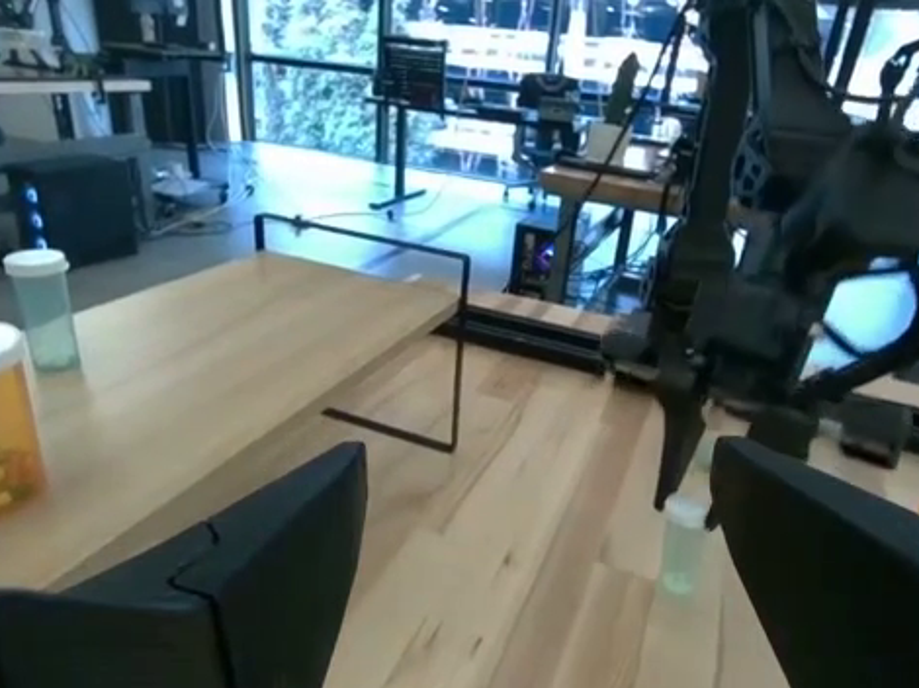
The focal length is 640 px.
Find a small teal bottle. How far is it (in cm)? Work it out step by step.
Position in the image: (38, 266)
Opposite edges: (32, 251), (66, 370)
Size in the image = sqrt((66 - 32)**2 + (370 - 251)**2) = 124 px
True size ~ 6.5 cm
Depth = focal length * true size / size in the image = 640 * 6.5 / 124 = 33.5 cm
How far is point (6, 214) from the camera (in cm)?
305.2
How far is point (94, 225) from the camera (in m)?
3.045
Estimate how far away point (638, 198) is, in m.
1.988
